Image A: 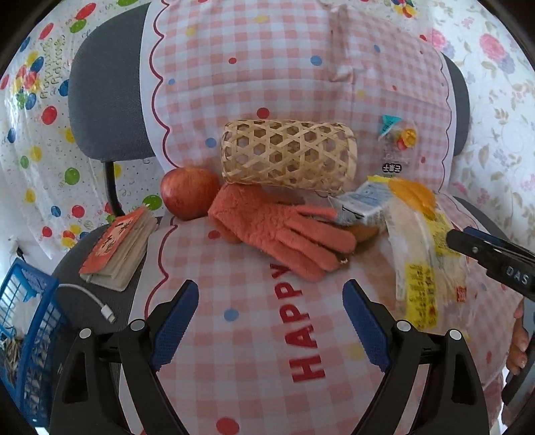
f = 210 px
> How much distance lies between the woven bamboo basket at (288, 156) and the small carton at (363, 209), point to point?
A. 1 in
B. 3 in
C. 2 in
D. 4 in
D. 4 in
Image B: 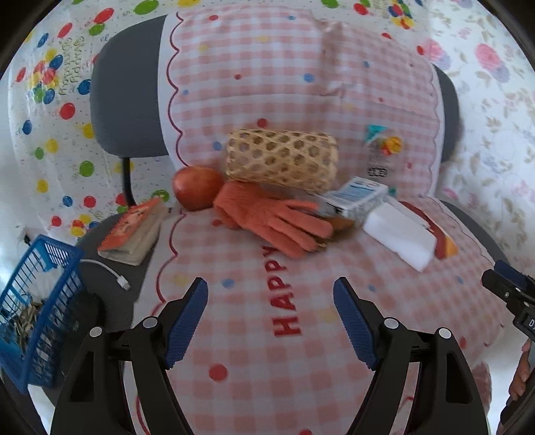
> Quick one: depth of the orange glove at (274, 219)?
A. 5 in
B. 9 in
B. 9 in
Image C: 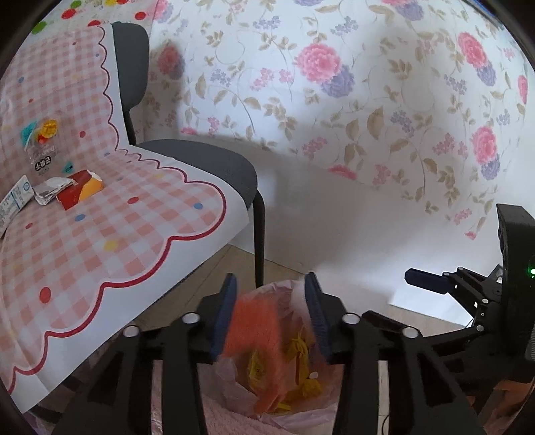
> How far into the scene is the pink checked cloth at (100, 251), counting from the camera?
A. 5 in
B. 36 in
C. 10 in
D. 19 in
A. 5 in
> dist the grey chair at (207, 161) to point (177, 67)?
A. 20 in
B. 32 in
A. 20 in
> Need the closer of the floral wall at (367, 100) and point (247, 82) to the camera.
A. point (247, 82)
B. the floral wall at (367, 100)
B. the floral wall at (367, 100)
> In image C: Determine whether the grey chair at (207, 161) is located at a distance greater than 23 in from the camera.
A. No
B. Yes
A. No
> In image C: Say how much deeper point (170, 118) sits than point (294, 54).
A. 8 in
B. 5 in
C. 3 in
A. 8 in
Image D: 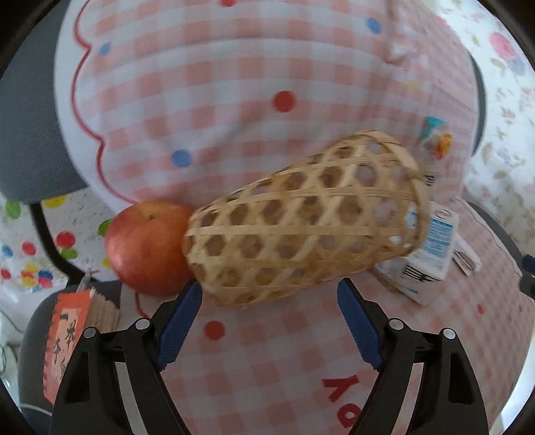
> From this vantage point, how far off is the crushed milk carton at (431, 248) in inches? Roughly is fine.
5 in.
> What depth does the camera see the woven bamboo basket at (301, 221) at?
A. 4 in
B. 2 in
A. 4 in
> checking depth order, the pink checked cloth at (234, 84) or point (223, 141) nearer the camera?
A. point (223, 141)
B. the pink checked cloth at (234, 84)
B. the pink checked cloth at (234, 84)
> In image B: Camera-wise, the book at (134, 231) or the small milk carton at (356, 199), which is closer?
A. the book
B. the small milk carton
A. the book
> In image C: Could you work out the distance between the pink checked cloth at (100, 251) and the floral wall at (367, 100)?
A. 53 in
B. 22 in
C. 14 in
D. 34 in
B. 22 in
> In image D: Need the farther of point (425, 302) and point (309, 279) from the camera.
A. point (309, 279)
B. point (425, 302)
B. point (425, 302)
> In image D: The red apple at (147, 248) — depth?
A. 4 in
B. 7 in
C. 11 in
A. 4 in
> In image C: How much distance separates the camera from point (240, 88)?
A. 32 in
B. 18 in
B. 18 in
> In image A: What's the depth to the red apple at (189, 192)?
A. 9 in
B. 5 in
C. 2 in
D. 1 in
A. 9 in
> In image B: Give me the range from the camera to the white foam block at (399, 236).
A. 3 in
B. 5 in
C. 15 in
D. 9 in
D. 9 in
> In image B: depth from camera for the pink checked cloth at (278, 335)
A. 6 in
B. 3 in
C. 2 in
A. 6 in
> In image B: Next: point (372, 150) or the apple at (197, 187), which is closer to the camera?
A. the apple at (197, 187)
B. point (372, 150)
A. the apple at (197, 187)
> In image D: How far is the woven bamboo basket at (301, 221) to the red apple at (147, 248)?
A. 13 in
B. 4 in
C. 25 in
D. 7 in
B. 4 in
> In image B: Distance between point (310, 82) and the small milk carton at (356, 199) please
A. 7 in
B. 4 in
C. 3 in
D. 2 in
A. 7 in
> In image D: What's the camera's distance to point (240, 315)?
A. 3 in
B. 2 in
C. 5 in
C. 5 in
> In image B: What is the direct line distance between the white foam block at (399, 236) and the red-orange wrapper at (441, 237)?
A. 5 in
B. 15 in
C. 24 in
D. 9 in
A. 5 in
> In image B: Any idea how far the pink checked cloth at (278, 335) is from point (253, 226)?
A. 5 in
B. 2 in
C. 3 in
A. 5 in
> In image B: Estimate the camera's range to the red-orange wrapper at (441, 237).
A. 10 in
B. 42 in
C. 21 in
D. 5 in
A. 10 in
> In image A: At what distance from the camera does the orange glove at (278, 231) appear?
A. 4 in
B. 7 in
B. 7 in
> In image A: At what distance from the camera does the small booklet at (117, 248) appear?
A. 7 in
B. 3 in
A. 7 in
